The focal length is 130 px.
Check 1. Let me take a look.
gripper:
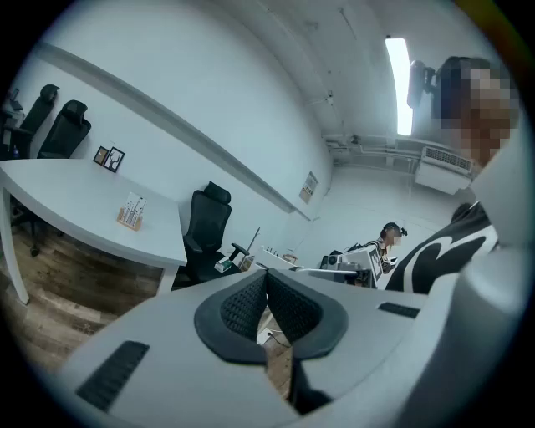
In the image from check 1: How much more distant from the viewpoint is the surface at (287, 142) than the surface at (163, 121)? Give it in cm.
About 84 cm further away.
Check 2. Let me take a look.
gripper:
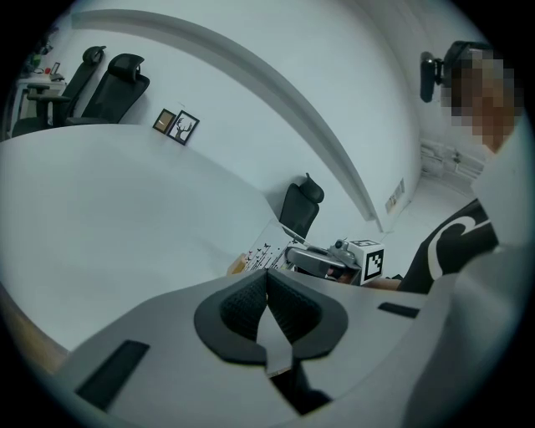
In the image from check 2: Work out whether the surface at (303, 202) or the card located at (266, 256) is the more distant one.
That's the surface at (303, 202).
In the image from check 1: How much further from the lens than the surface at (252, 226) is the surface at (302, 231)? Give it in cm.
That's about 72 cm.
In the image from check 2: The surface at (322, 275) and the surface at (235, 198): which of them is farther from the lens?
The surface at (235, 198) is the more distant one.
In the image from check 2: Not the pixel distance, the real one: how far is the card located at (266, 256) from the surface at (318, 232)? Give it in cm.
Roughly 140 cm.
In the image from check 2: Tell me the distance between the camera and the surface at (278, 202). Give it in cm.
The camera is 112 cm from the surface at (278, 202).
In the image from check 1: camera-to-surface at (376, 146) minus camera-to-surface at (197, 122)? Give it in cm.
That's about 85 cm.
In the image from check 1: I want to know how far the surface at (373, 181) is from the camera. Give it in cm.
211 cm.
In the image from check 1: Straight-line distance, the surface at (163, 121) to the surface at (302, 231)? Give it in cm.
That's roughly 271 cm.
